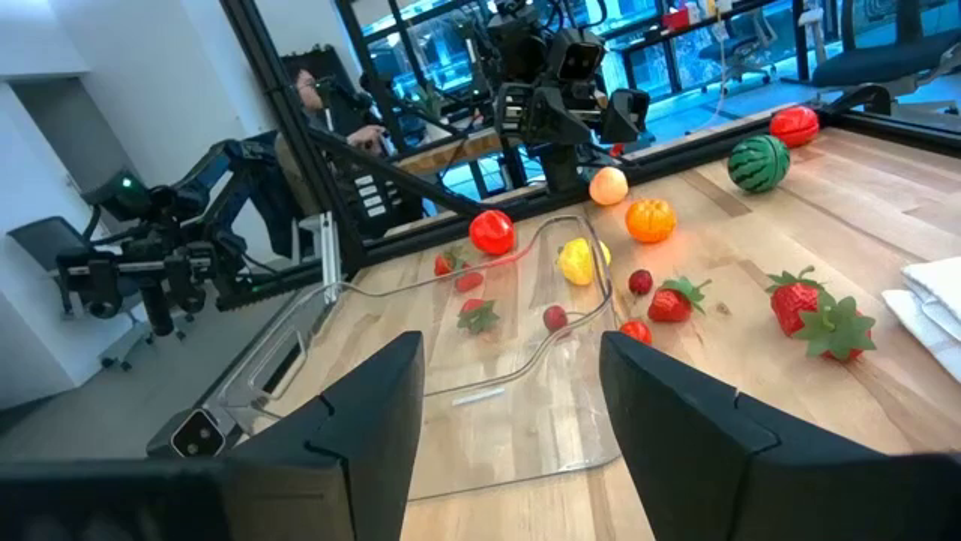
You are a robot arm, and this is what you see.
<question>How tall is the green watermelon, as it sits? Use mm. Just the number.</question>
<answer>55</answer>
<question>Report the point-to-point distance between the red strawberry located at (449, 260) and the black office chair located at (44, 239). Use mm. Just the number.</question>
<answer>3165</answer>
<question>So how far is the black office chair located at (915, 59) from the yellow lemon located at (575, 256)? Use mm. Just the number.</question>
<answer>2239</answer>
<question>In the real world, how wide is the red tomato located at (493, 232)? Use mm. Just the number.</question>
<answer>61</answer>
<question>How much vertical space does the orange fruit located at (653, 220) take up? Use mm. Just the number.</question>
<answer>36</answer>
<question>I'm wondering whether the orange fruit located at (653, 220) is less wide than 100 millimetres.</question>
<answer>Yes</answer>
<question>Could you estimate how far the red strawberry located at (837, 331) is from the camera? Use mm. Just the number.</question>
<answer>292</answer>
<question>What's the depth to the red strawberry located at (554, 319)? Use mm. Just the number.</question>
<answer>440</answer>
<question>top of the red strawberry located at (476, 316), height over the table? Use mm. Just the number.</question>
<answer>19</answer>
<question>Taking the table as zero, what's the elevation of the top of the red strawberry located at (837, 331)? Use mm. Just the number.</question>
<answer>35</answer>
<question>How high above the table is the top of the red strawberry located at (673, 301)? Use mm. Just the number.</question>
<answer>24</answer>
